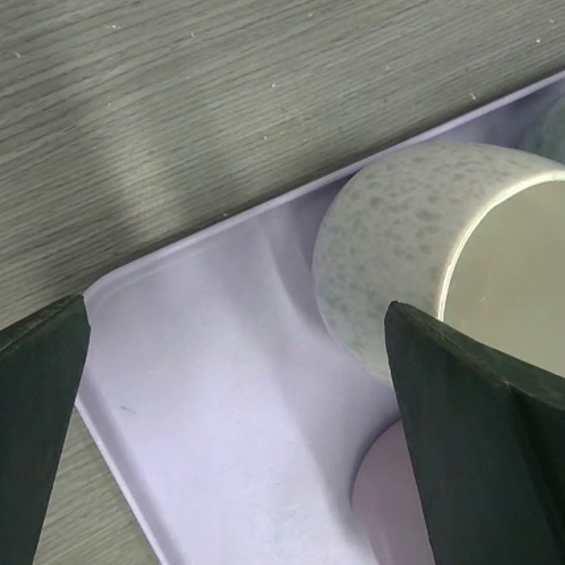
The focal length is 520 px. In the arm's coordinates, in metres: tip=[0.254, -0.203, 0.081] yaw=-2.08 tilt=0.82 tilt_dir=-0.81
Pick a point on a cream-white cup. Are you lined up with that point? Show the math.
Cream-white cup: pixel (499, 240)
Where the gripper would land if it went straight down: (188, 274)
Gap right in the picture ≈ 0.116 m
Gap up in the picture ≈ 0.016 m
Picture right, in the arm's axes = (cos(yaw), sin(yaw)) = (cos(-2.08), sin(-2.08)) = (-0.487, -0.873)
Picture up, in the arm's axes = (-sin(yaw), cos(yaw)) = (0.873, -0.487)
Move = gap right * picture right + gap up * picture up = 0.116 * (-0.487, -0.873) + 0.016 * (0.873, -0.487) = (-0.043, -0.109) m
New position = tip + move = (0.254, -0.203) + (-0.043, -0.109) = (0.211, -0.312) m
Length of the move = sqrt((-0.043)^2 + (-0.109)^2) = 0.117 m
Lined up (within 0.02 m)? 0.117 >= 0.02, so no
